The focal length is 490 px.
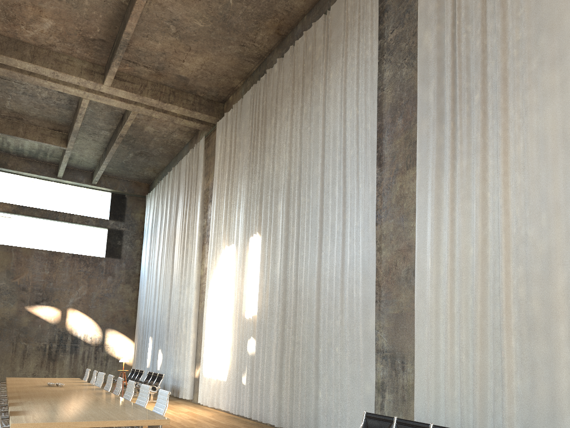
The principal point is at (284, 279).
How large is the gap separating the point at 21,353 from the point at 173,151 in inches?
411

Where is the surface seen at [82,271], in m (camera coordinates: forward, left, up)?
(21.80, 9.04, 0.38)

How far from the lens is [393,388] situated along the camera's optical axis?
749cm

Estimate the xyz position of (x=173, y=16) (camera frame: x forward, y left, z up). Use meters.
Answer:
(11.60, 2.63, 6.25)

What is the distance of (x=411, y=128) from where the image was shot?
778 cm

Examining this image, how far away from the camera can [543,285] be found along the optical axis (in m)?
5.39

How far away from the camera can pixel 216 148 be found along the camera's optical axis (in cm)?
1523

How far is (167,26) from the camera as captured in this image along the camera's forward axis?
39.3 feet

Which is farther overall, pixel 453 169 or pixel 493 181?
pixel 453 169

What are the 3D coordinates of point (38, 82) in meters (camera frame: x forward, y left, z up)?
(13.72, 6.93, 5.55)

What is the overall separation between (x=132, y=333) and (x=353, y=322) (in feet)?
54.5

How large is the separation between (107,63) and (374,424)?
12.2 metres

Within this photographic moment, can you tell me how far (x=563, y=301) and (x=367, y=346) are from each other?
3260 millimetres

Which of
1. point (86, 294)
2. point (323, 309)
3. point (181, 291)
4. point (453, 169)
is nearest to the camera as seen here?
point (453, 169)

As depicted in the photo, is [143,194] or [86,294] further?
[143,194]

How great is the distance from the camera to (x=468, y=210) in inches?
253

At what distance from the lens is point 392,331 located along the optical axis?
25.1ft

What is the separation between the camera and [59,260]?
70.2 feet

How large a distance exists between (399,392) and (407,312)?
47.0 inches

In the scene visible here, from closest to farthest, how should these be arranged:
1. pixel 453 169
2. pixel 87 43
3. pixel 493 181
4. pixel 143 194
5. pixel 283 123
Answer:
pixel 493 181, pixel 453 169, pixel 283 123, pixel 87 43, pixel 143 194

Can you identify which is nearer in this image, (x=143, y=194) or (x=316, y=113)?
(x=316, y=113)

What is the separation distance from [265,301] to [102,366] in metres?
13.6

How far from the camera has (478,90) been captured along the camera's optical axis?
6423 millimetres
